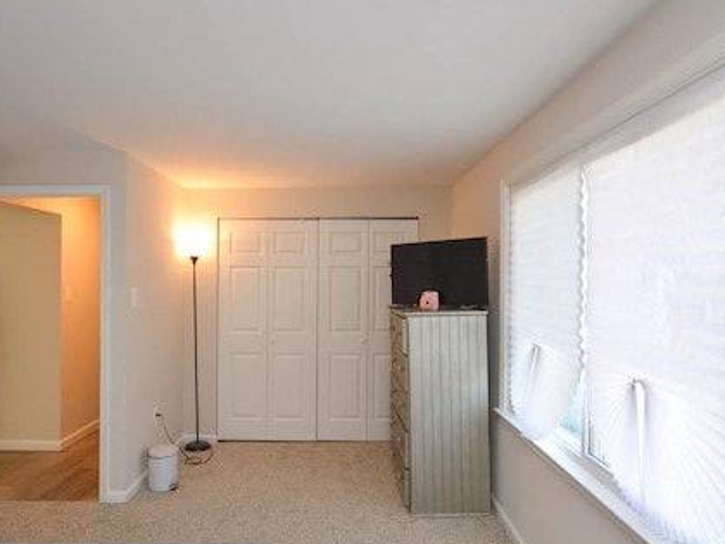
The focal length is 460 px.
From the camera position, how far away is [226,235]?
4.39 meters

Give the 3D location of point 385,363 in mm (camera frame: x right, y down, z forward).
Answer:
(201, 877, 4451)

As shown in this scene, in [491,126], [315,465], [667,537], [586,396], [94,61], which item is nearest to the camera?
[667,537]

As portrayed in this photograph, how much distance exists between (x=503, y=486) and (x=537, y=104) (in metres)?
2.31

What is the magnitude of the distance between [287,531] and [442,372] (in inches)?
55.2

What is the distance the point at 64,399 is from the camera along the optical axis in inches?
161

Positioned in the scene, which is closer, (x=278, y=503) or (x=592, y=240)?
(x=592, y=240)

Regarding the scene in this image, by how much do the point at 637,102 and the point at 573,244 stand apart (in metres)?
0.71

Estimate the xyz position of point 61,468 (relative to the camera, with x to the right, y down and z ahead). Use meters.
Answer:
(-2.54, 1.65, 3.63)

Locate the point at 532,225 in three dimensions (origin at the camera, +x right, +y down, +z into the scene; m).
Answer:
(0.94, -0.26, 2.68)

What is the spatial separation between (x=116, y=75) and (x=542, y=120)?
209 cm

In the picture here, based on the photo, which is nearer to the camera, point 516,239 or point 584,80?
point 584,80

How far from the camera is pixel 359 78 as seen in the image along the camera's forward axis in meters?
2.04

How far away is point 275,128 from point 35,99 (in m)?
1.23

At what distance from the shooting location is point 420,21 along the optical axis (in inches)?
63.3

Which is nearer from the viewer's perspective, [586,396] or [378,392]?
[586,396]

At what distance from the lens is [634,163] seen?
1.74 m

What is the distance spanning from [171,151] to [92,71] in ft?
3.94

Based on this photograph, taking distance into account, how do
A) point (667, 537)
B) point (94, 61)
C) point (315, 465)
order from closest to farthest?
point (667, 537) → point (94, 61) → point (315, 465)

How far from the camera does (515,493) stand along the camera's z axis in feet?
9.30

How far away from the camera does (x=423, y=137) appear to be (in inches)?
116

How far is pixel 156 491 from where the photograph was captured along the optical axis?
323cm

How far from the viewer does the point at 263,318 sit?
441cm
